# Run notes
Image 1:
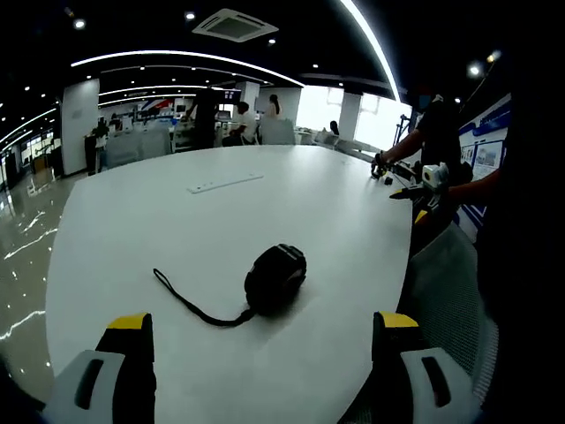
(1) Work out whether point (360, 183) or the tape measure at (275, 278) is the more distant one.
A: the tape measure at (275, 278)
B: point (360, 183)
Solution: B
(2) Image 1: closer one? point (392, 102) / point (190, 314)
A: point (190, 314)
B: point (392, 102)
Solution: A
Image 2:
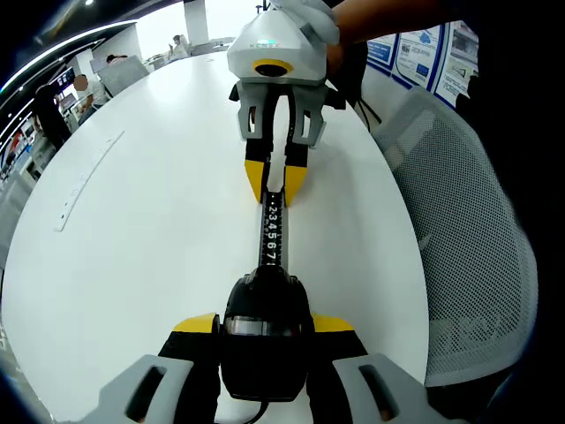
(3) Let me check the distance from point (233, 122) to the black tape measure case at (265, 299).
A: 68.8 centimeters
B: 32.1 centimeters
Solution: B
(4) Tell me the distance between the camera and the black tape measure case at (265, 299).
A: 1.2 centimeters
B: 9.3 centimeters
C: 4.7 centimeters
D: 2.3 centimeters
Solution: B
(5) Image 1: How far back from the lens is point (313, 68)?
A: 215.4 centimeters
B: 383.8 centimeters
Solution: B
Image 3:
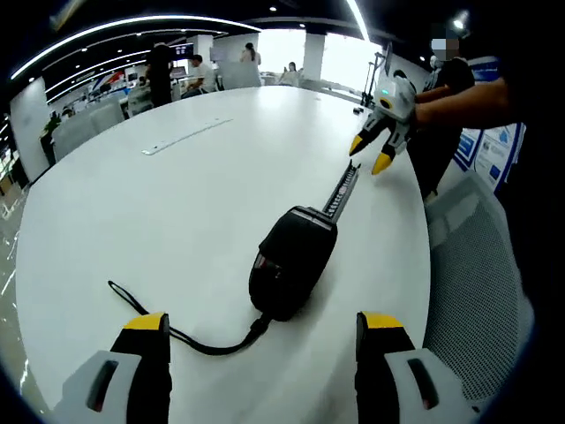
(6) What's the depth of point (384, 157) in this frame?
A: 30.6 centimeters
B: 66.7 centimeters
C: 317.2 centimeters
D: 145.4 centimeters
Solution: A
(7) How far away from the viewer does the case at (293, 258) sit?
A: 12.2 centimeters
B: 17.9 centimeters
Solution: A
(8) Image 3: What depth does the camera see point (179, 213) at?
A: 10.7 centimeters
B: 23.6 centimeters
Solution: B
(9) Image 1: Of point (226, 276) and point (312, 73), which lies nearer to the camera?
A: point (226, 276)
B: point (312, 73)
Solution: A
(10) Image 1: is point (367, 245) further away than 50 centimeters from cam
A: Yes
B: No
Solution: B
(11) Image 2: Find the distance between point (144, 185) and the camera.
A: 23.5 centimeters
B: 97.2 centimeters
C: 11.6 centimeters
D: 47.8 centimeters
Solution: A
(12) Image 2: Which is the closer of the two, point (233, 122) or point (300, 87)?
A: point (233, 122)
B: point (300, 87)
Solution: B
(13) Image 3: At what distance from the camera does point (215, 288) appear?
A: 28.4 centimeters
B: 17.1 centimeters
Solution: B
